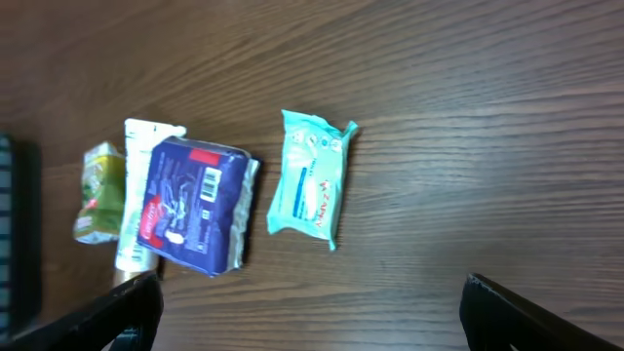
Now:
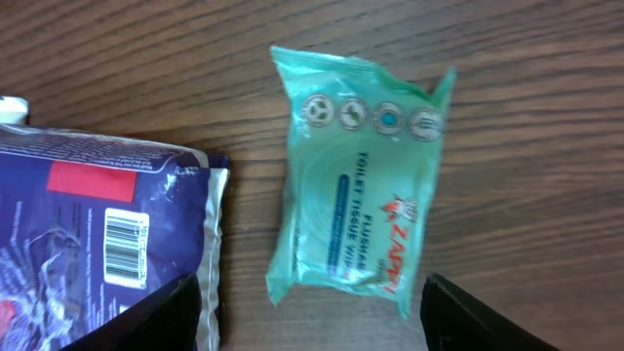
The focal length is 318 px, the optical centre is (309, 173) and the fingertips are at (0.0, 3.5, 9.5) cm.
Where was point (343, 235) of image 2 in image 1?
[301, 196]
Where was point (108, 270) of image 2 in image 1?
[202, 193]
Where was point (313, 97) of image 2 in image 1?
[295, 131]
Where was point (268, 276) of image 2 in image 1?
[268, 215]
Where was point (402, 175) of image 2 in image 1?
[328, 168]
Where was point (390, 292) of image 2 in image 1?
[318, 226]
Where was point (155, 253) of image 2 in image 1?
[220, 188]
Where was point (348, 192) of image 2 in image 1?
[305, 175]
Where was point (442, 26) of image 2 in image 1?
[353, 106]
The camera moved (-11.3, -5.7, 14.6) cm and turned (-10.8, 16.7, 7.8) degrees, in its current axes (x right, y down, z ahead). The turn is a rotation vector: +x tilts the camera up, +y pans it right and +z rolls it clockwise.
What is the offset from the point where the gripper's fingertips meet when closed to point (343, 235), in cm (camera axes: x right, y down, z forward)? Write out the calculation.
Same point in image 1: (301, 196)
Lens distortion: small
Without the rotation = (301, 196) rotated by (10.8, -16.7, -7.8) degrees = (204, 143)
Disparity in x = 204 - 343 = -139 px
Pixels from centre = 204 - 309 = -105 px
Depth = (focal length * move right - pixels from centre * move ahead) / disparity = (318 * (-11.3) - (-105) * 14.6) / (-139) = (-3593.4 - (-1533)) / (-139) = -2060.4 / (-139) = 14.8 cm
Right of the camera = (x - centre x) * depth / focal length = (343 - 309) * 14.8 / 318 = 1.6 cm
Down from the camera = (y - centre y) * depth / focal length = (235 - 173) * 14.8 / 318 = 2.9 cm
From the fingertips = (right, down, depth) - fingertips = (1.6, 2.9, 14.8) - (0.0, 3.5, 9.5) = (1.6, -0.6, 5.3) cm
Between the fingers? no
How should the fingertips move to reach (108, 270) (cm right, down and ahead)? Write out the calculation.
Same point in image 1: (202, 193)
Lens distortion: small
Without the rotation = (202, 193) rotated by (10.8, -16.7, -7.8) degrees = (84, 155)
Disparity in y = 155 - 270 = -115 px
Pixels from centre = 155 - 173 = -18 px
Depth = (focal length * move down - pixels from centre * move ahead) / disparity = (318 * (-5.7) - (-18) * 14.6) / (-115) = (-1812.6 - (-262.8)) / (-115) = -1549.8 / (-115) = 13.5 cm
Right of the camera = (x - centre x) * depth / focal length = (108 - 309) * 13.5 / 318 = -8.5 cm
Down from the camera = (y - centre y) * depth / focal length = (270 - 173) * 13.5 / 318 = 4.1 cm
From the fingertips = (right, down, depth) - fingertips = (-8.5, 4.1, 13.5) - (0.0, 3.5, 9.5) = (-8.5, 0.6, 4.0) cm
Between the fingers? no
